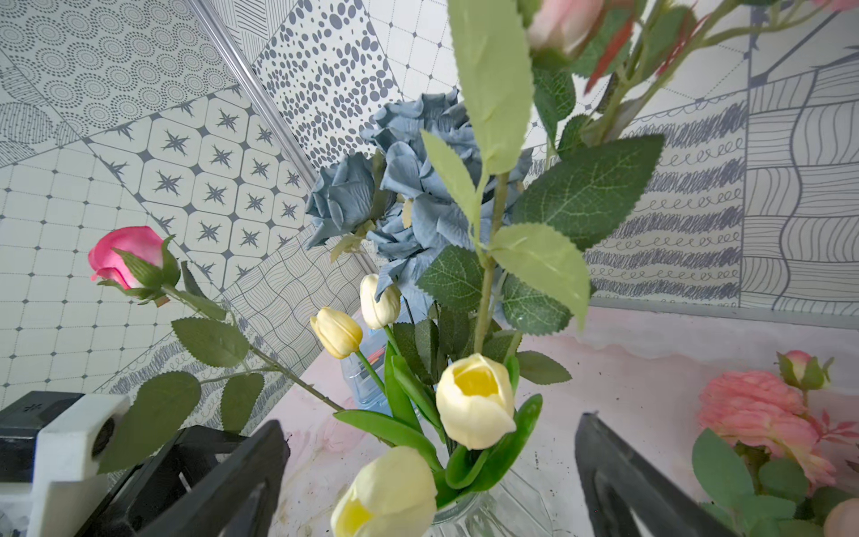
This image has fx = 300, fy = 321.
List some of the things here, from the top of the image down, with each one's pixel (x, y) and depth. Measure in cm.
blue artificial flower: [341, 199], 22.6 cm
pink rose: [142, 242], 25.2 cm
pale yellow tulip: [376, 315], 24.9 cm
pale yellow tulip: [341, 336], 25.1 cm
pink rose: [763, 386], 27.6 cm
pale yellow tulip: [474, 399], 11.2 cm
pink peony flower: [752, 408], 25.5 cm
pale yellow tulip: [393, 495], 11.3 cm

